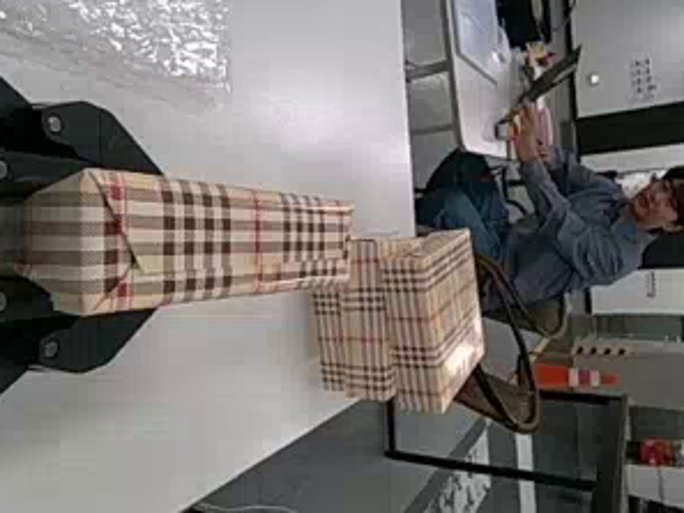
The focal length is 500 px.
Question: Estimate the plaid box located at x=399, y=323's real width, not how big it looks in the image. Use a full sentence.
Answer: Width-wise, the plaid box located at x=399, y=323 comes in at 12.6 cm.

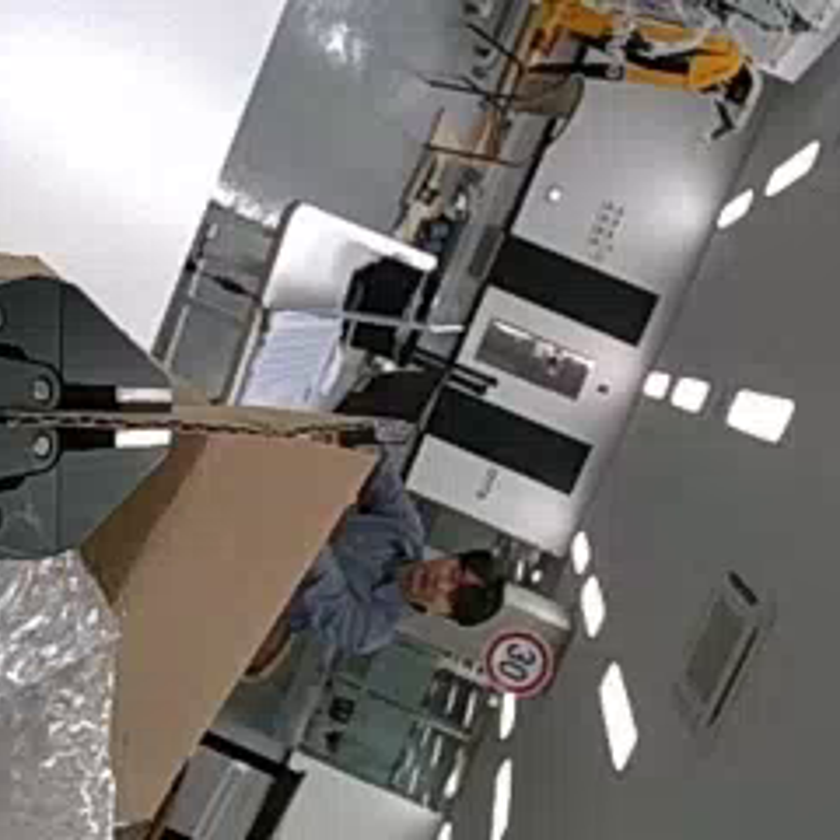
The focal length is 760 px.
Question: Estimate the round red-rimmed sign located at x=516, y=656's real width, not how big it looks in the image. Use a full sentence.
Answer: Width-wise, the round red-rimmed sign located at x=516, y=656 comes in at 43.1 cm.

